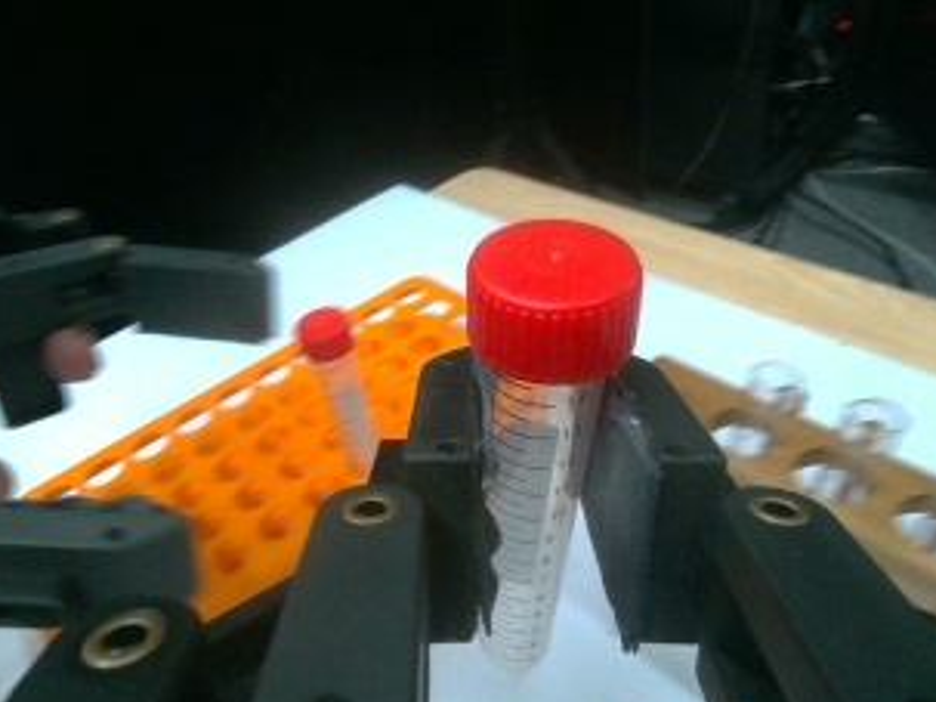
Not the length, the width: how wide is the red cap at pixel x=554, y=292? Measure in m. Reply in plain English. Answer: The red cap at pixel x=554, y=292 has a width of 0.020 m.
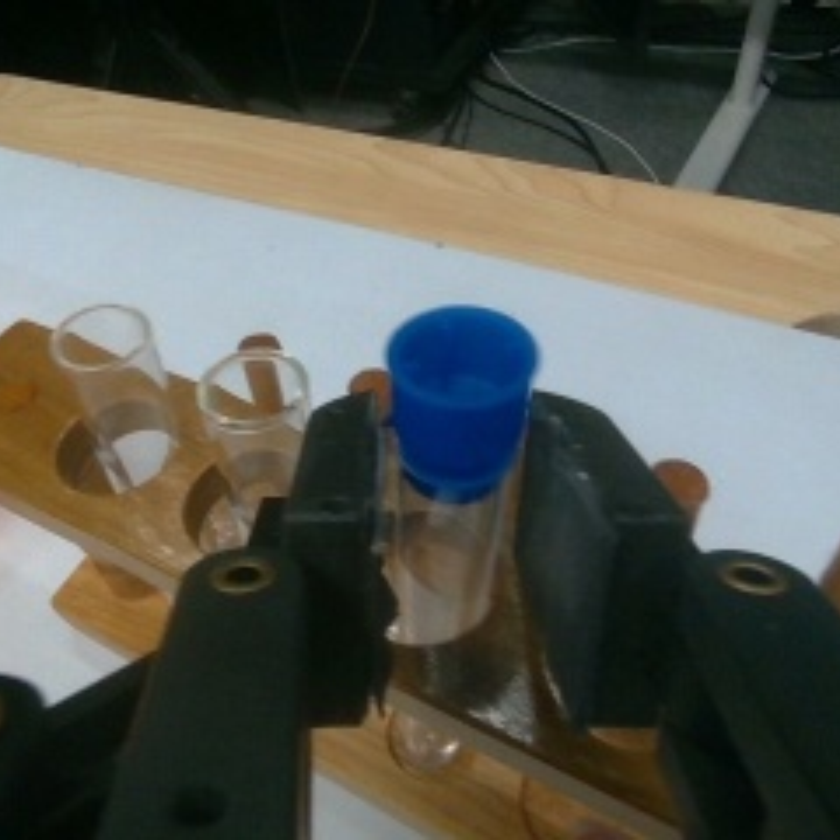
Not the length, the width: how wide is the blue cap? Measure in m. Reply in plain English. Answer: The blue cap has a width of 0.012 m.
